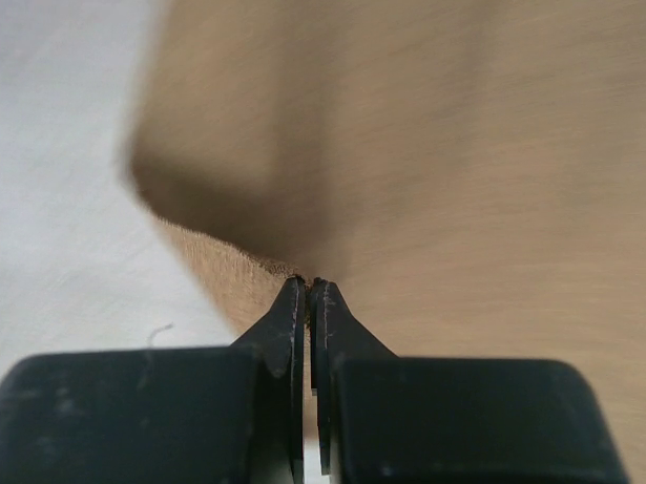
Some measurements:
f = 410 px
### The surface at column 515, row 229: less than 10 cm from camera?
No

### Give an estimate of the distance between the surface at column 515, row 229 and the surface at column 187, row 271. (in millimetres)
152

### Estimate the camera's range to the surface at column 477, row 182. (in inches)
6.7

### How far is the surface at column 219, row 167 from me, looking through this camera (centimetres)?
17.3

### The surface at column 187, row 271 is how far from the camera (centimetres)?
19.9

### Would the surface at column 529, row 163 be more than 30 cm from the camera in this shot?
No

